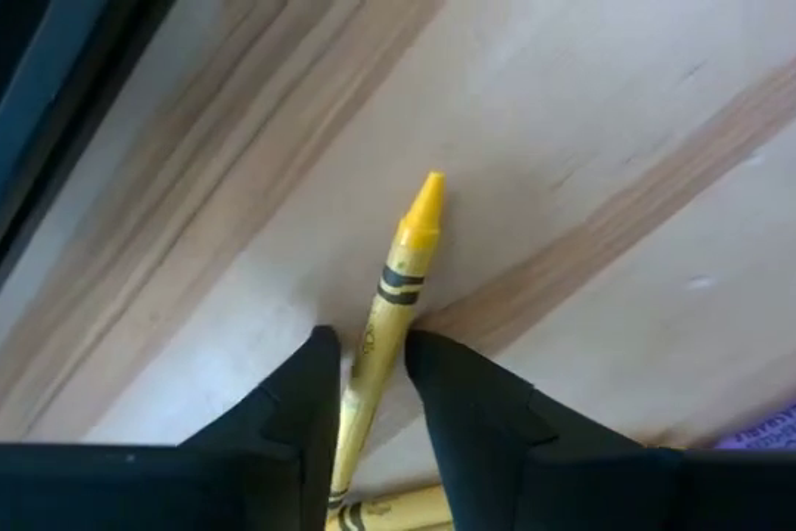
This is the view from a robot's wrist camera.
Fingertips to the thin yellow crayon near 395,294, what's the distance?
I'd put it at 2.6 centimeters.
